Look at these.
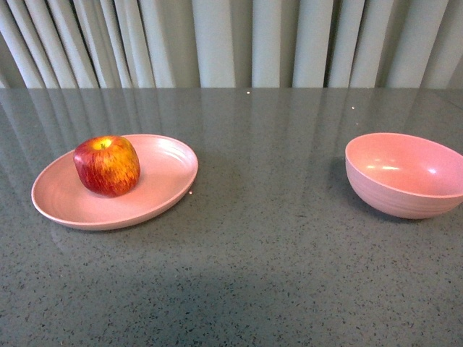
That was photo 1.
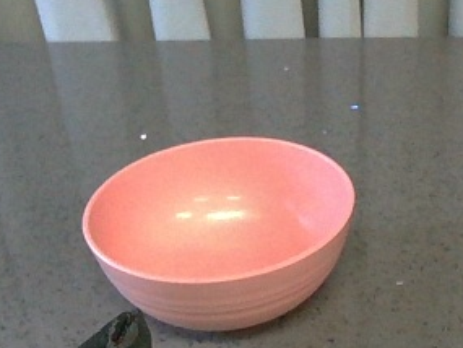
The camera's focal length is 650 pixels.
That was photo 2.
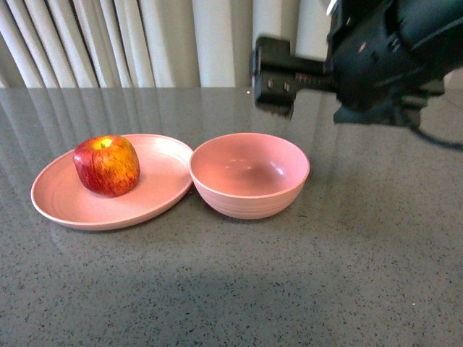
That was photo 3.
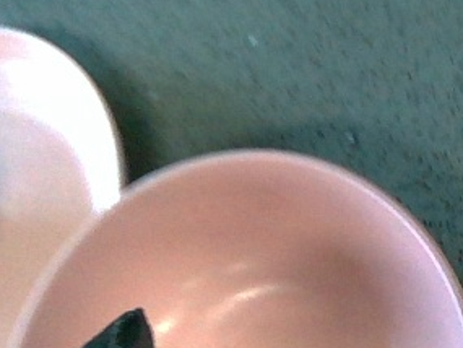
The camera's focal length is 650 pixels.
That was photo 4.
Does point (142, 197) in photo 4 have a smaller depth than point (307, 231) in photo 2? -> Yep.
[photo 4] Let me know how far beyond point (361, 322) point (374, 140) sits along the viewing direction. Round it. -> 0.03 meters.
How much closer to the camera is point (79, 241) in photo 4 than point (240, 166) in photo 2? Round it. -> 0.20 meters.
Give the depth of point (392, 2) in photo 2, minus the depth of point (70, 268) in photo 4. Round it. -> 0.47 meters.
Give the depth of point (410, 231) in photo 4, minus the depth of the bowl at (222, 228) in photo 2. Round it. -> -0.24 meters.
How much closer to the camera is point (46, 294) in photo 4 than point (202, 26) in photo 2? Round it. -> 0.53 meters.
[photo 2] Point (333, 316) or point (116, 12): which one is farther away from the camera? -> Point (116, 12).
